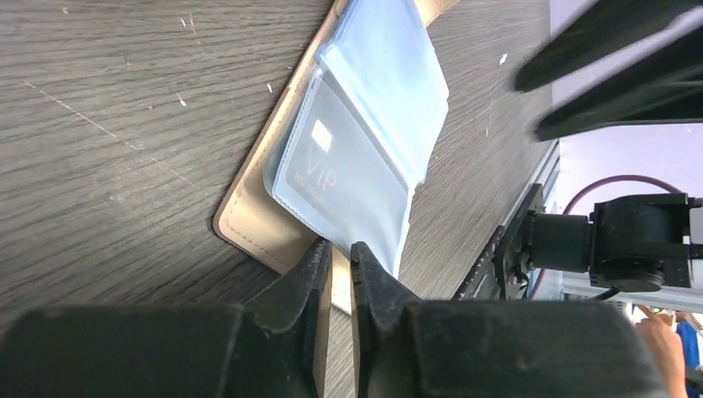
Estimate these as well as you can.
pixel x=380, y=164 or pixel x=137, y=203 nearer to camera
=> Pixel x=137, y=203 is the nearer one.
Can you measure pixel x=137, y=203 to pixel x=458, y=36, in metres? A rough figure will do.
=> approx 0.25 m
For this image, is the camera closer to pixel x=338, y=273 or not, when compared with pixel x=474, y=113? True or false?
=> True
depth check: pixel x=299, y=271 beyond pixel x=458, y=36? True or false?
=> False
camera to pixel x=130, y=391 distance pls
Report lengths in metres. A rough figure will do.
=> Roughly 0.03 m from the viewpoint.
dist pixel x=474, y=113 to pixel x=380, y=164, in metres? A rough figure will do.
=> Close to 0.17 m.
